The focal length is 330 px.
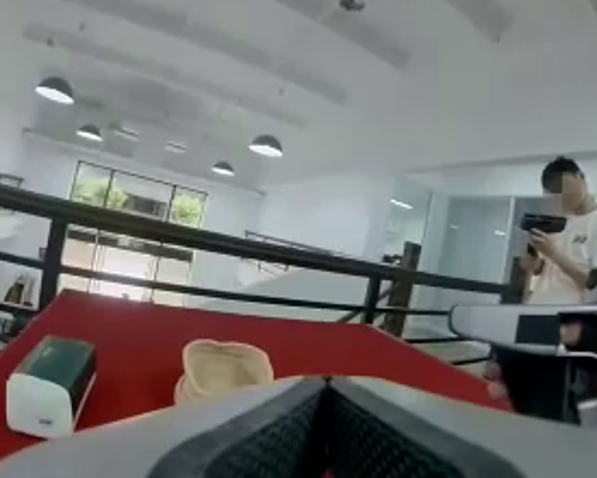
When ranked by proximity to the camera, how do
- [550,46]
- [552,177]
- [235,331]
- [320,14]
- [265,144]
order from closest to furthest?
[235,331] → [552,177] → [550,46] → [320,14] → [265,144]

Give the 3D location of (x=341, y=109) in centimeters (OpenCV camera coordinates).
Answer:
(79.9, -241.5, 576.9)

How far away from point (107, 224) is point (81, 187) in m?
6.817

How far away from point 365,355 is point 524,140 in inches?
115.09

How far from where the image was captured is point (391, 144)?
4442 mm

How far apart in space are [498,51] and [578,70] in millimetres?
1074

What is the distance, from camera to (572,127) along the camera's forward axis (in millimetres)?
2283

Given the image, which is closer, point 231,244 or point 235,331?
point 235,331

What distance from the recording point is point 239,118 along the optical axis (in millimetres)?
6850

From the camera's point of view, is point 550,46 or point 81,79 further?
point 81,79

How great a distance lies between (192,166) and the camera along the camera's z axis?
7171mm

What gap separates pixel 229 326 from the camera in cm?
107.7

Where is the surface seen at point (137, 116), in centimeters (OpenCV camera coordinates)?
(-351.1, -260.0, 644.0)

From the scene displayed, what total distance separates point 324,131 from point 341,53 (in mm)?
1870

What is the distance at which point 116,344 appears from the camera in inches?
28.11

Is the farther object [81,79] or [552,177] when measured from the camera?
[81,79]

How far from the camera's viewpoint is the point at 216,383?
0.601m

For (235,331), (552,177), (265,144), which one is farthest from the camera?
(265,144)

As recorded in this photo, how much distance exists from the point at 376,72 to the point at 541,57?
2.544 m

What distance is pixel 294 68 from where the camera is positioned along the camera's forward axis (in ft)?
16.631

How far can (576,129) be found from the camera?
224.4 cm

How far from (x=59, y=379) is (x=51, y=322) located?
432mm

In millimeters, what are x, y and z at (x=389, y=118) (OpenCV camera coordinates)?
(1359, -1802, 4564)
